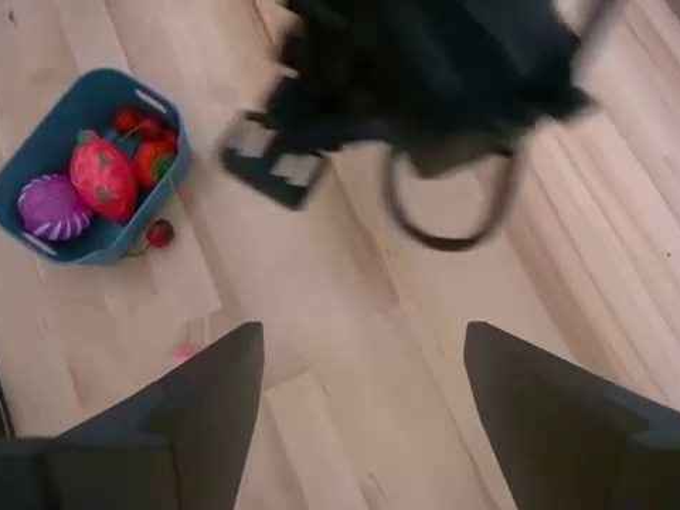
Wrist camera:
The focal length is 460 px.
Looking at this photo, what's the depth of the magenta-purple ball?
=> approximately 36.4 cm
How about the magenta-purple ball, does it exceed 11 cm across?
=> no
